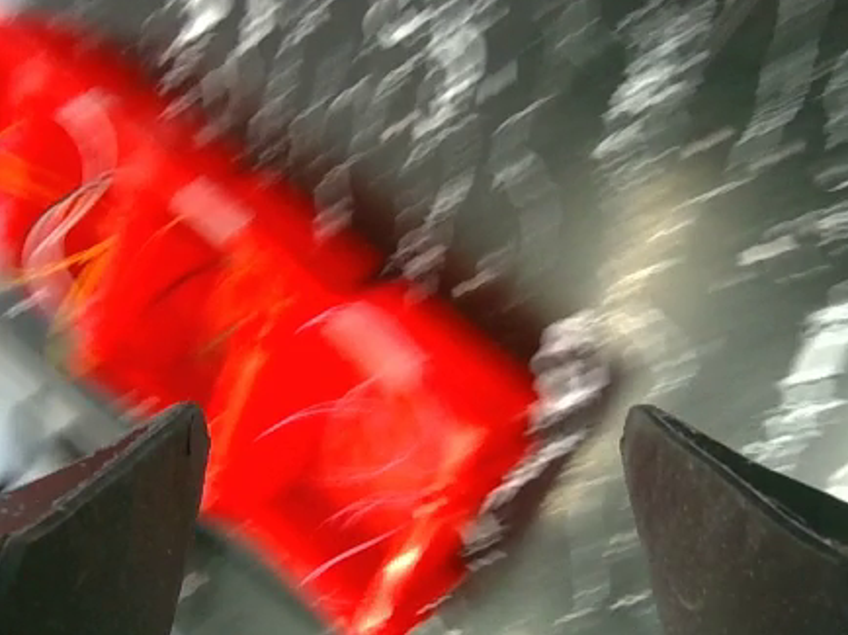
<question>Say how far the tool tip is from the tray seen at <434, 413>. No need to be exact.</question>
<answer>Something like 15 centimetres.</answer>
